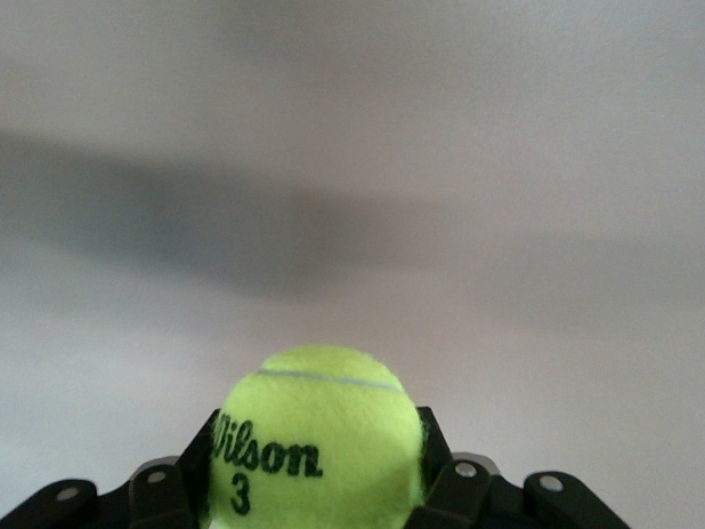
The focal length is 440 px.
Q1. How far away from the viewer does pixel <390, 313> sit (cm)?
A1. 27.2

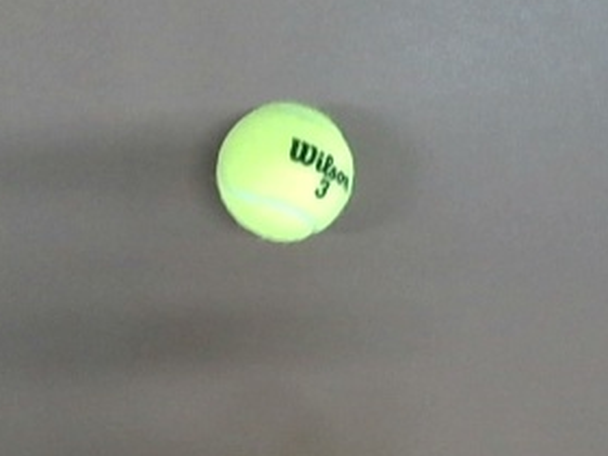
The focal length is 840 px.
Q2. How far away from the viewer does pixel <180, 327> sit (cm)?
A2. 47.0

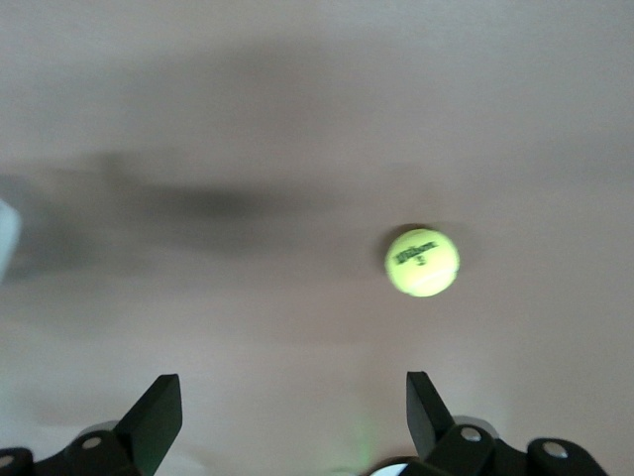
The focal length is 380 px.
Q3. How far away from the viewer does pixel <318, 269> sit (cm)?
A3. 44.1

